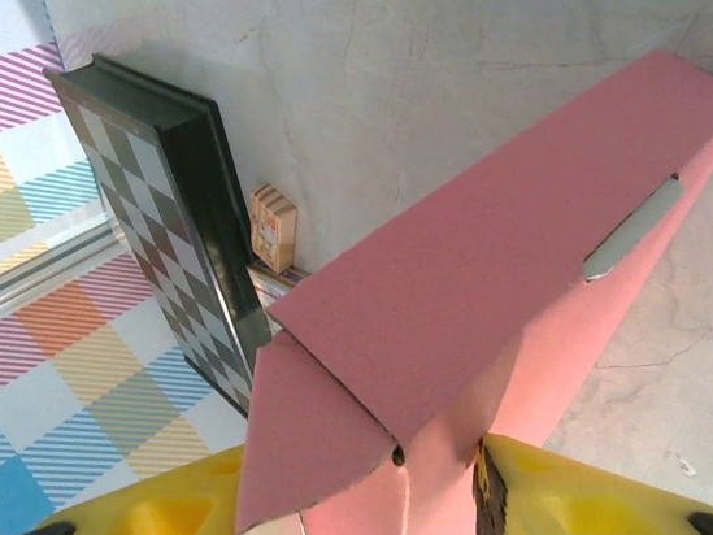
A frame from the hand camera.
As the crow flies, the paper box at (507, 257) to the small tan carton at (273, 229) is 0.25 m.
Looking through the camera, the paper box at (507, 257) is about 0.09 m away.
Given the spot at pixel (638, 497) and the spot at pixel (230, 74), the farther one from the lens is the spot at pixel (230, 74).
As the crow flies, the spot at pixel (37, 82) to the spot at pixel (433, 143) is 0.51 m.
